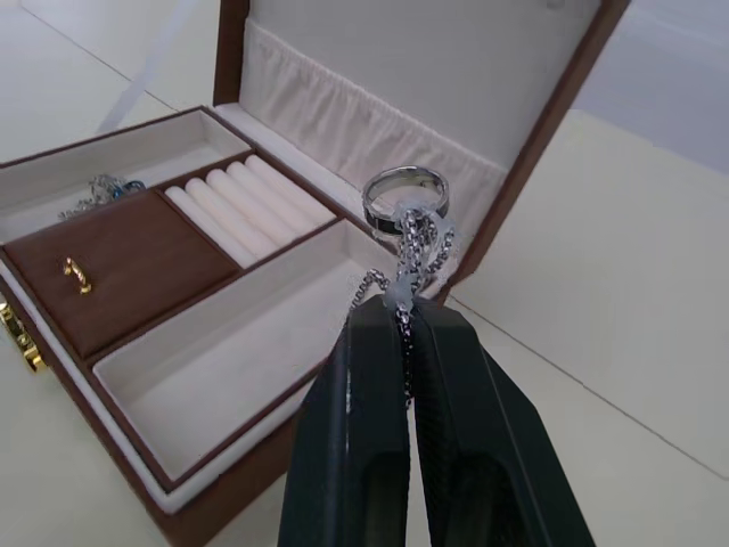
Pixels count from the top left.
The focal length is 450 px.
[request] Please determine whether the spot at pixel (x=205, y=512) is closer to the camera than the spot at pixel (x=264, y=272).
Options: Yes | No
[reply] Yes
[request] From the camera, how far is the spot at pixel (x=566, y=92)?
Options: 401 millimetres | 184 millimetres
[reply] 184 millimetres
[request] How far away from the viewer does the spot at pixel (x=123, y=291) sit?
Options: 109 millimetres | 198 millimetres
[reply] 198 millimetres
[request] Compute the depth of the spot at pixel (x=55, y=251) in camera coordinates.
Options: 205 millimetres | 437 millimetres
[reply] 205 millimetres
